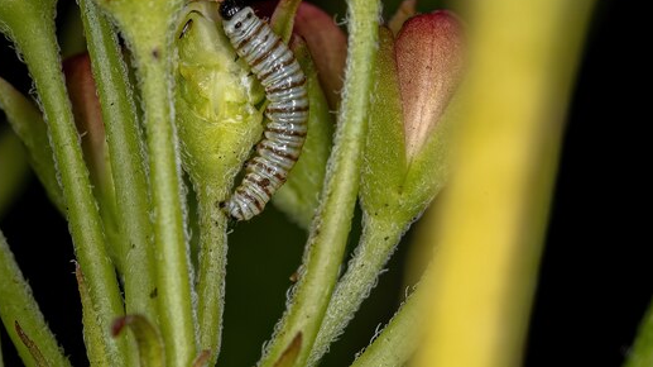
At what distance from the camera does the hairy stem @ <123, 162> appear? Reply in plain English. I'd say 0.067 m.
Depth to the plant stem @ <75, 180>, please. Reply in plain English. Maybe 0.067 m.
